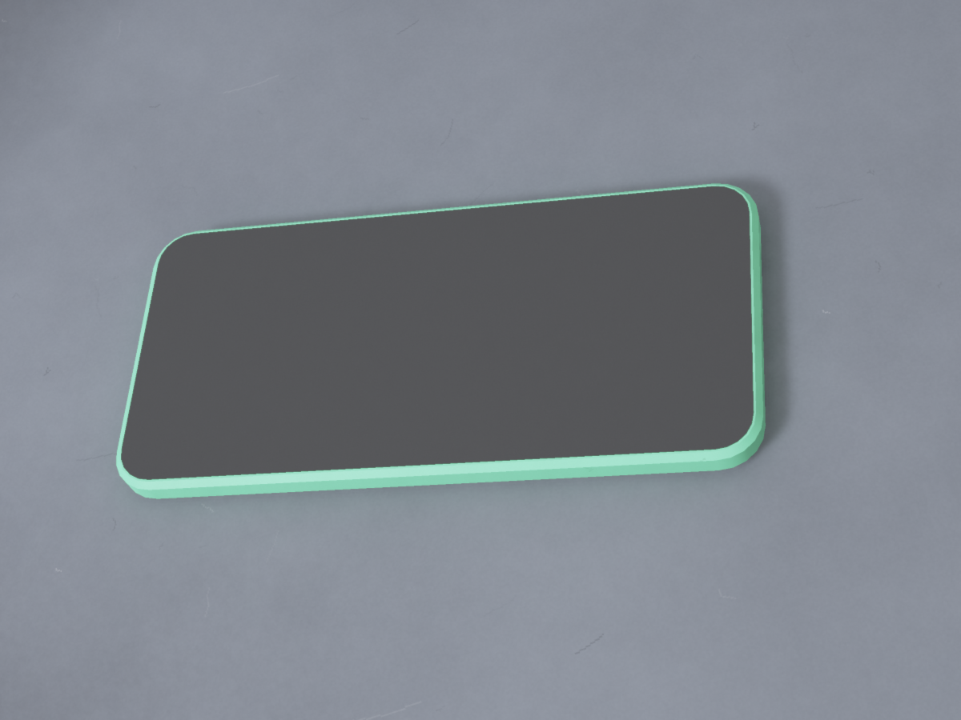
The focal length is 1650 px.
front-most of the spot at pixel (951, 226), the spot at pixel (209, 200): the spot at pixel (951, 226)
the spot at pixel (951, 226) to the phone near (452, 347) straight line: 12.4 cm
the phone near (452, 347) z-depth: 40.6 cm
camera-to-spot at pixel (858, 368) distance: 38.5 cm
the spot at pixel (641, 389) depth value: 38.7 cm
